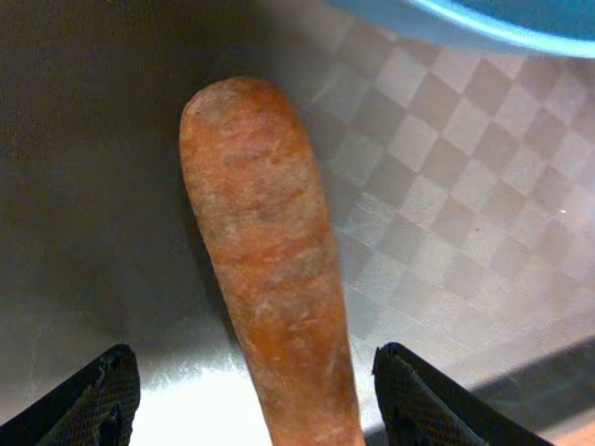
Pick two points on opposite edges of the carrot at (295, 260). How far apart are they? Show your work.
Actual span ≈ 2.5 cm
Endpoints: (221, 286), (336, 247)
Span in the image = √((336 − 221)² + (286 − 247)²) = 121 px
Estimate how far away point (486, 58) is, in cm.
11.0
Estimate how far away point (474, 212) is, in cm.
11.8
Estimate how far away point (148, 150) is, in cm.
9.5
